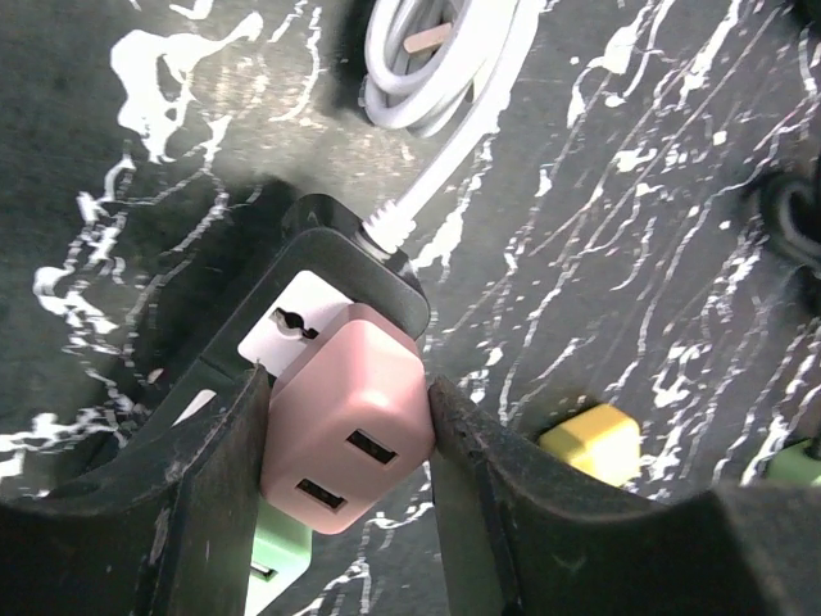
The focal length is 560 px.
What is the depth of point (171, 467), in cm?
8.2
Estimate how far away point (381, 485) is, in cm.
13.0
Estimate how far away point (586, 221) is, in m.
0.259
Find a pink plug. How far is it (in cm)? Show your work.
Pixel: (350, 439)
Endpoints: (272, 504), (416, 349)
Apparent size = sqrt((416 - 272)^2 + (504 - 349)^2) = 212 px
Real size ≈ 5.2 cm
Depth = focal length * real size / apparent size = 560 * 5.2 / 212 = 13.7 cm
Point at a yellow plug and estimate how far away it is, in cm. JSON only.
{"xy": [593, 442], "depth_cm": 28.2}
